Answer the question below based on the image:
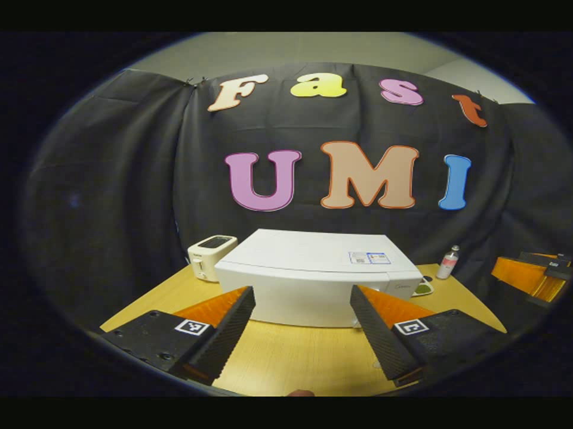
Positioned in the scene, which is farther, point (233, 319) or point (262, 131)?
point (262, 131)

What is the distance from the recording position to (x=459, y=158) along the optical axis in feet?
1.457

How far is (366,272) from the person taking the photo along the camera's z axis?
12.61 inches

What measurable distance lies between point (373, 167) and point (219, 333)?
2.166ft

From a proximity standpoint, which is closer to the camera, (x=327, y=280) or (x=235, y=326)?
(x=235, y=326)

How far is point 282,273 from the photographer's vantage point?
33.8cm

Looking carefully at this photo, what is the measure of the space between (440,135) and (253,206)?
2.565ft

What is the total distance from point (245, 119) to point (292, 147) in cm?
25.1

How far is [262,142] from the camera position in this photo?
26.45 inches

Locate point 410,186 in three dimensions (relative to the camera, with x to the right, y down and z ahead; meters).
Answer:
(0.438, -0.116, 0.566)

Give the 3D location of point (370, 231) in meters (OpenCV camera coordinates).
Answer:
(0.302, 0.069, 0.639)

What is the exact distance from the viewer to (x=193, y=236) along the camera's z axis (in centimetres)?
81.2

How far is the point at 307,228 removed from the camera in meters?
0.688

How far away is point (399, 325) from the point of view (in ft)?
0.240

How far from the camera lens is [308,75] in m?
0.552

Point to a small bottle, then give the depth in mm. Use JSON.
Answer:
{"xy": [448, 262], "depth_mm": 490}

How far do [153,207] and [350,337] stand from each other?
0.895m

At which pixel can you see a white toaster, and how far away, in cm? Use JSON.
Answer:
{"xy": [211, 256], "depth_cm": 57.5}

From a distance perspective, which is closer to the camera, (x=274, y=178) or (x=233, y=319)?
(x=233, y=319)

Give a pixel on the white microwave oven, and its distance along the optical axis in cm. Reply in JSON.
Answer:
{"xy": [316, 280], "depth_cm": 31.8}

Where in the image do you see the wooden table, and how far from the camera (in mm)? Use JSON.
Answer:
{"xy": [280, 357], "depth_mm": 297}
